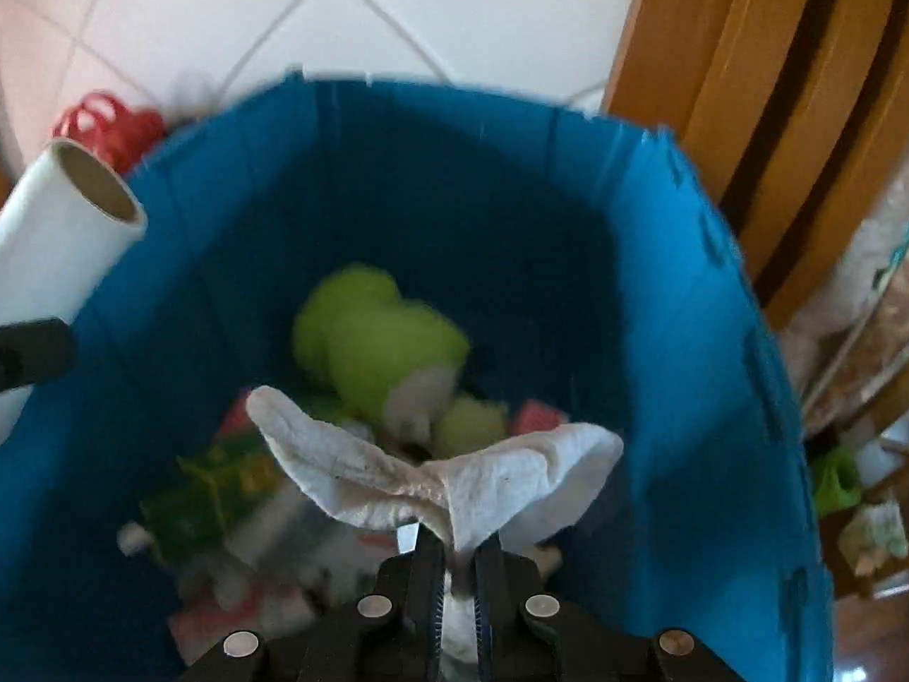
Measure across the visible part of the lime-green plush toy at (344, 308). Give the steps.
Actual size ≈ 13.0 cm
Endpoints: (298, 365), (377, 269)
Size in pixels = √((377 − 298)² + (365 − 269)²) = 124 px
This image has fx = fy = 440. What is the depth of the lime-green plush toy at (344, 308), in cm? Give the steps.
Depth = focal length × actual size ÷ size in pixels = 440 × 13.0 ÷ 124 = 46.1 cm
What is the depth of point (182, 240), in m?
0.260
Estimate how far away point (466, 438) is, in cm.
37.8
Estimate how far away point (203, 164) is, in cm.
25.4
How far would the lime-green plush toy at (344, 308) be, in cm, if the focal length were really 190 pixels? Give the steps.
Depth = focal length × actual size ÷ size in pixels = 190 × 13.0 ÷ 124 = 19.9 cm
